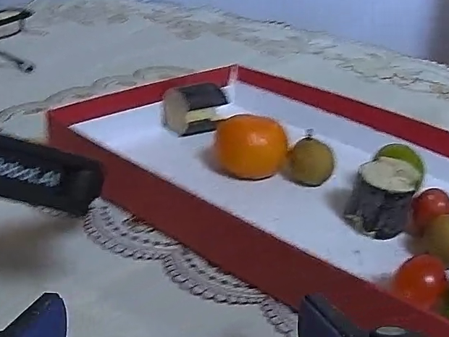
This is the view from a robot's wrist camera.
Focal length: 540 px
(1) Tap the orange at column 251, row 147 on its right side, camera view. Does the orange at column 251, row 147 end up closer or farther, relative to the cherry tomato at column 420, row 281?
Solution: Farther.
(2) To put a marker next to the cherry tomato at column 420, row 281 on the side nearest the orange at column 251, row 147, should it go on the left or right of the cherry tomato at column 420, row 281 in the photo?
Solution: Left.
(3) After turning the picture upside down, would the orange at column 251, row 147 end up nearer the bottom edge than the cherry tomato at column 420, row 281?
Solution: Yes.
